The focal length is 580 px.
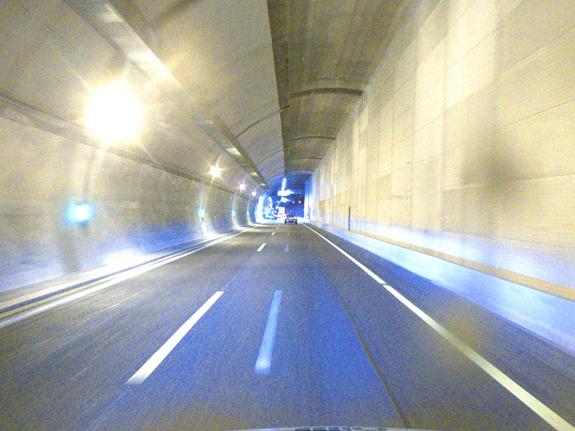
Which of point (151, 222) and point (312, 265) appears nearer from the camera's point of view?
point (312, 265)

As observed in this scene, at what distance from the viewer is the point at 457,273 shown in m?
11.2

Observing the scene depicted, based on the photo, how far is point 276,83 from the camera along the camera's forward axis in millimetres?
26782

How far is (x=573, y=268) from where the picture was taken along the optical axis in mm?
8101

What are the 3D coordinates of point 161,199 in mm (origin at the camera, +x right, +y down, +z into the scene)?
(-5166, -607, 24029)

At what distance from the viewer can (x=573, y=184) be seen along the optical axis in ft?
26.8

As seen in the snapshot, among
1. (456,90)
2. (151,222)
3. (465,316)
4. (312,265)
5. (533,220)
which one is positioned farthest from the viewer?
(151,222)

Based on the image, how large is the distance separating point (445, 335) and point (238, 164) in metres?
37.1

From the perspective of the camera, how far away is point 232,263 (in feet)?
58.3

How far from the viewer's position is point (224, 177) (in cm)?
4146

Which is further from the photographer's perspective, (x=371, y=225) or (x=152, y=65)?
(x=371, y=225)

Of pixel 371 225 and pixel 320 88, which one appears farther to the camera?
pixel 320 88

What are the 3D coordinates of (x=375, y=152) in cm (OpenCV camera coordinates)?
(436, -299, 2867)

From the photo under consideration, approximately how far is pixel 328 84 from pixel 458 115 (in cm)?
1837

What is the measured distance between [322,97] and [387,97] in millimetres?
10350

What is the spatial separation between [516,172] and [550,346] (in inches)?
175

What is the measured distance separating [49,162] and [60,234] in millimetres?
1664

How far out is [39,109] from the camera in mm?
11758

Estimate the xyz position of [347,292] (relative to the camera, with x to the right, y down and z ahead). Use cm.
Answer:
(114, 140, 1098)

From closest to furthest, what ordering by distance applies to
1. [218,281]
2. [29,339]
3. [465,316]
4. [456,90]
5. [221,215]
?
[29,339]
[465,316]
[218,281]
[456,90]
[221,215]

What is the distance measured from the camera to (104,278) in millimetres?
13421

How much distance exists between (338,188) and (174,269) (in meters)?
35.7

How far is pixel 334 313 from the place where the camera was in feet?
28.7
